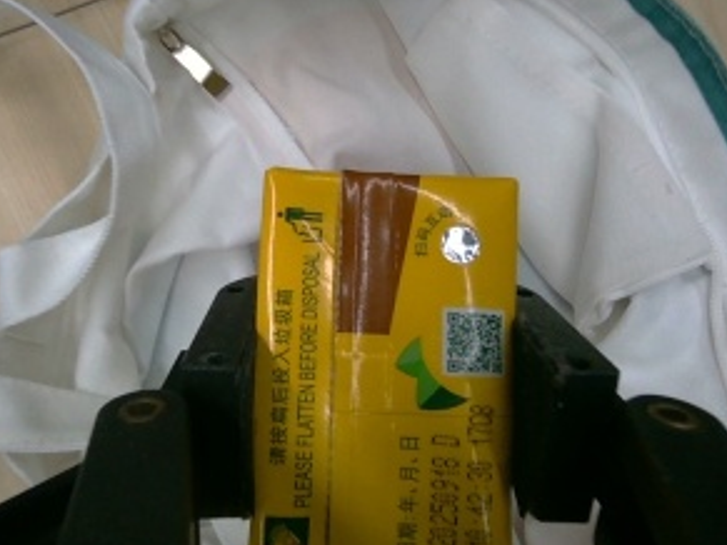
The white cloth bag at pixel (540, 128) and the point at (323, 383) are 181 mm apart.
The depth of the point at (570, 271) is 223 mm.
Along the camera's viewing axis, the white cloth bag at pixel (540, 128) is 219 mm out.
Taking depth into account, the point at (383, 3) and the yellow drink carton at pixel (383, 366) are 198 mm apart.
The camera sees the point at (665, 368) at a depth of 205 mm.
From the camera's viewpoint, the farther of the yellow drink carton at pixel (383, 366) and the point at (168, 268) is the point at (168, 268).
